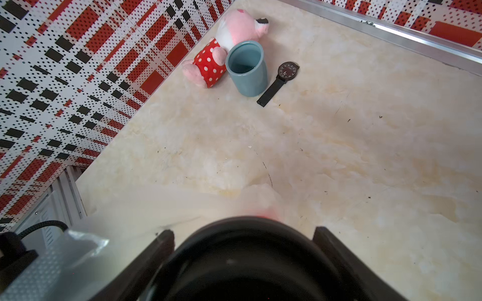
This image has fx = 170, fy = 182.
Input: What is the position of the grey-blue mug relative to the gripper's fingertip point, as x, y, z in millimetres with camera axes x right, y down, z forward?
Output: 4, -223, 259
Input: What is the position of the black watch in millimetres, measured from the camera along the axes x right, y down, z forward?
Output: 99, -160, 363
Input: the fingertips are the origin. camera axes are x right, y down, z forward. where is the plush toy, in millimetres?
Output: -6, -273, 241
